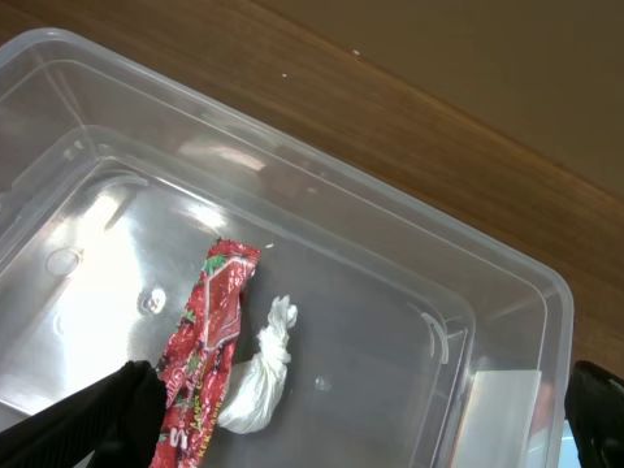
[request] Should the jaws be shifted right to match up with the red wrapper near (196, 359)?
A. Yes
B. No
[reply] B.
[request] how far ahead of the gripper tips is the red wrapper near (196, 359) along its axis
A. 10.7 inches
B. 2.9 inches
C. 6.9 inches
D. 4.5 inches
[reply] D.
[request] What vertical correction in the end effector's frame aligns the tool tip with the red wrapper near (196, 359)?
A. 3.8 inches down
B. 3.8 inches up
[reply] A.
